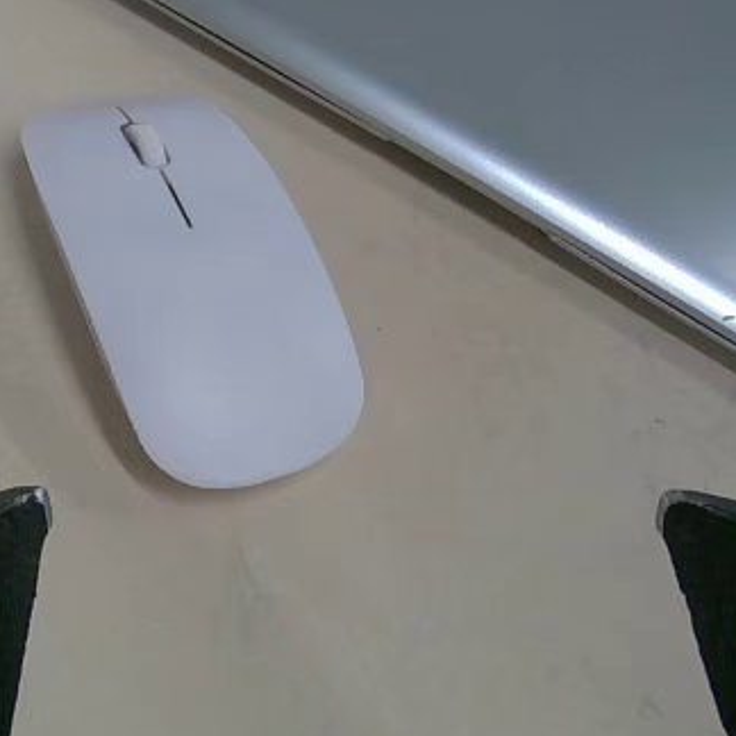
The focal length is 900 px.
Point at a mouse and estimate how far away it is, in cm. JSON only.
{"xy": [205, 287], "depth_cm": 19.2}
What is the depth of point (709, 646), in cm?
9.1
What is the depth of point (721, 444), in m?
0.20
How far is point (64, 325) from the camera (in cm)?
19.0
